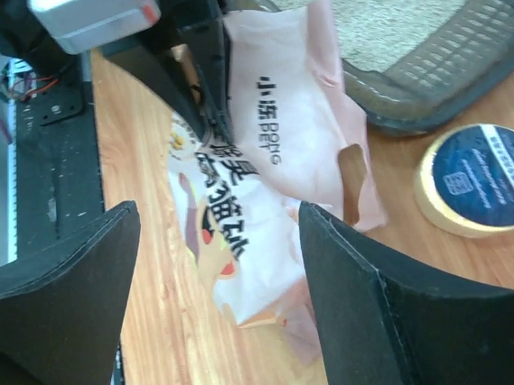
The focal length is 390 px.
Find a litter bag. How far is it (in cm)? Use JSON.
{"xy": [242, 182], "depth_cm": 24.9}
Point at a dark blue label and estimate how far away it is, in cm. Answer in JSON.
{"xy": [491, 170], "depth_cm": 34.0}
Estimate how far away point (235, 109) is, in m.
0.285
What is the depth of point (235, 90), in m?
0.288
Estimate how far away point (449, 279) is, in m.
0.076
